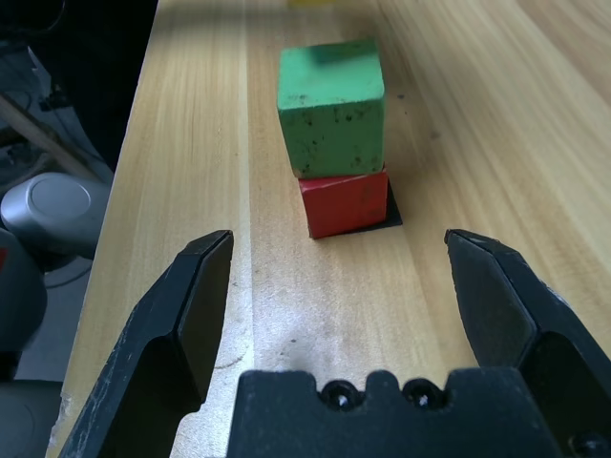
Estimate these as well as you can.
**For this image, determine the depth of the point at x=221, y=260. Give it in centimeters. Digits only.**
11.3

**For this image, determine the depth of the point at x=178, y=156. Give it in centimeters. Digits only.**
24.7

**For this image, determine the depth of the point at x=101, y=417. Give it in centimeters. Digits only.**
6.4

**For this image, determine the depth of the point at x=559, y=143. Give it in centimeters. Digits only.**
21.1

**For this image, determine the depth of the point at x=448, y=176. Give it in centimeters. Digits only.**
20.8

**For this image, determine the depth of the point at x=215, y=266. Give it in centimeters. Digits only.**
10.7

